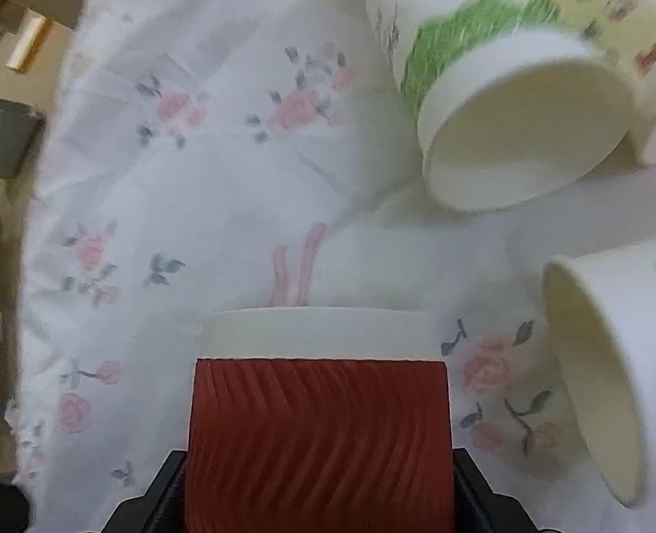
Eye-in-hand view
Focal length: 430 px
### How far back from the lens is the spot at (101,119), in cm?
Roughly 21.5 centimeters from the viewpoint.

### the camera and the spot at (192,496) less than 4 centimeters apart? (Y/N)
N

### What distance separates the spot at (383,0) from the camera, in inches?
The spot at (383,0) sits about 5.0 inches away.

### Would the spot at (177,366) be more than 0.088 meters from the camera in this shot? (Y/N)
Y

